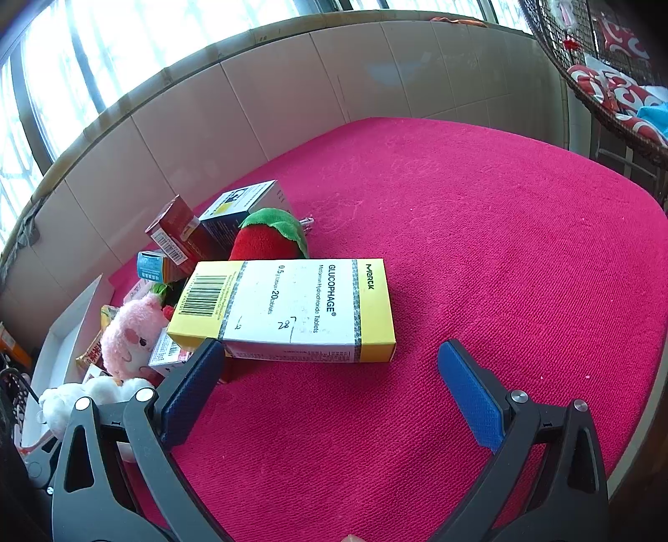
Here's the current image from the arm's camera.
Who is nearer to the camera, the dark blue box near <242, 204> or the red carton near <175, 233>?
Of the dark blue box near <242, 204> and the red carton near <175, 233>, nearest the camera position is the red carton.

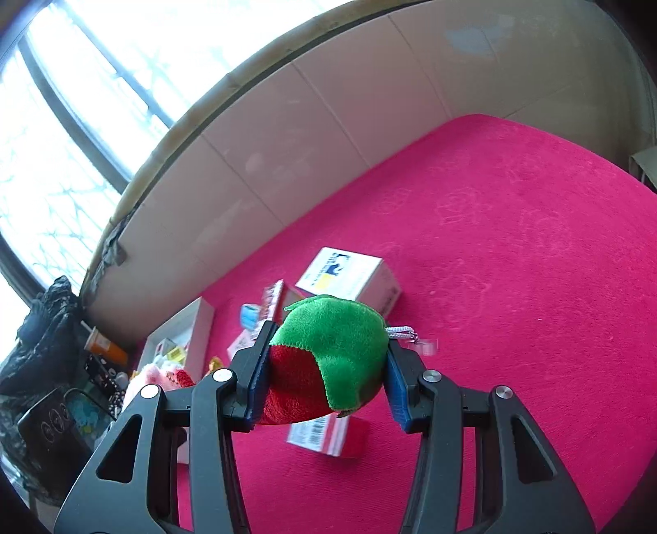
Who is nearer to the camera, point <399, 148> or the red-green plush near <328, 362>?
Of point <399, 148> and the red-green plush near <328, 362>, nearest the camera position is the red-green plush near <328, 362>.

